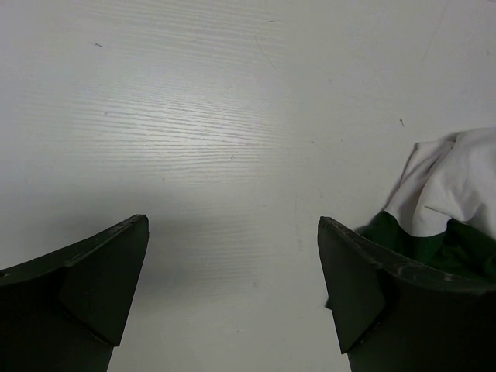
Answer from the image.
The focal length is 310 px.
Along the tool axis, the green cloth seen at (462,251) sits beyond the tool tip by 8.3 centimetres.
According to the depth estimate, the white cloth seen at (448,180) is 33.4 centimetres from the camera.
